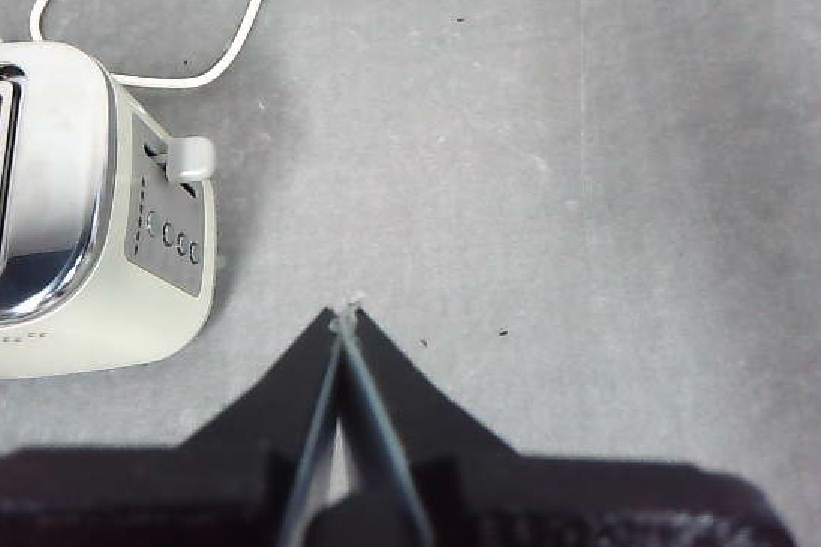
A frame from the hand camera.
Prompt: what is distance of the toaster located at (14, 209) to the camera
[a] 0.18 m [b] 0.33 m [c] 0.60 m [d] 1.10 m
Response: b

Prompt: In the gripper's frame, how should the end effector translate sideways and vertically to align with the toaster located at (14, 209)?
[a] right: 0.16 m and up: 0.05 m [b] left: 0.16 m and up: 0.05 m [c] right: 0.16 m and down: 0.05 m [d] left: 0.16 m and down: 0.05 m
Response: d

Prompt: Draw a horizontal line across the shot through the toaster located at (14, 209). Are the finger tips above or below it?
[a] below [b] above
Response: a

